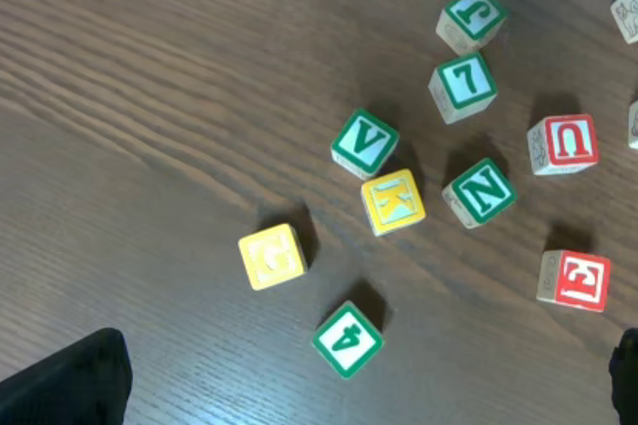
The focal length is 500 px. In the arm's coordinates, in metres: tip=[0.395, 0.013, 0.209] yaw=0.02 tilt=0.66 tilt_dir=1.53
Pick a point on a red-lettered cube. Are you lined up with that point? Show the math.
Red-lettered cube: pixel (573, 280)
Spot straight below the gripper: (347, 308)
Offset right in the picture: about 0.127 m
Offset up in the picture: about 0.016 m
Picture right, in the arm's axes = (cos(yaw), sin(yaw)) = (cos(0.02), sin(0.02)) = (1.000, 0.020)
Picture up, in the arm's axes = (-sin(yaw), cos(yaw)) = (-0.020, 1.000)
Move = offset right * picture right + offset up * picture up = 0.127 * (1.000, 0.020) + 0.016 * (-0.020, 1.000) = (0.127, 0.019) m
New position = tip + move = (0.395, 0.013) + (0.127, 0.019) = (0.522, 0.032) m
Length of the move = sqrt(0.127^2 + 0.019^2) = 0.128 m
Lined up (within 0.02 m)? 0.128 >= 0.02, so no
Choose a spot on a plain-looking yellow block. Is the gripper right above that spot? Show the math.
Plain-looking yellow block: pixel (268, 248)
Spot straight below the gripper: (347, 308)
Offset right in the picture: about -0.045 m
Offset up in the picture: about 0.033 m
Picture right, in the arm's axes = (cos(yaw), sin(yaw)) = (cos(0.02), sin(0.02)) = (1.000, 0.020)
Picture up, in the arm's axes = (-sin(yaw), cos(yaw)) = (-0.020, 1.000)
Move = offset right * picture right + offset up * picture up = -0.045 * (1.000, 0.020) + 0.033 * (-0.020, 1.000) = (-0.046, 0.032) m
New position = tip + move = (0.395, 0.013) + (-0.046, 0.032) = (0.349, 0.045) m
Length of the move = sqrt((-0.046)^2 + 0.032^2) = 0.056 m
Lined up (within 0.02 m)? 0.056 >= 0.02, so no
